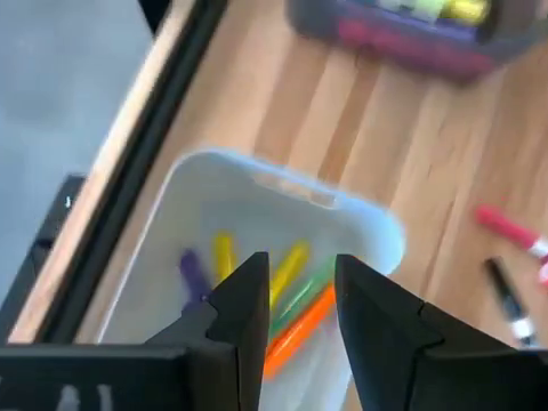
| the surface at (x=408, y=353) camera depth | 6.3cm. |
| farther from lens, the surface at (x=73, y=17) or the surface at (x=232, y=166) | The surface at (x=73, y=17). |
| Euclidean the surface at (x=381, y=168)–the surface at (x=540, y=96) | 15.2cm. |
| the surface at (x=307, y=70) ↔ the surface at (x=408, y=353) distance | 27.5cm. |
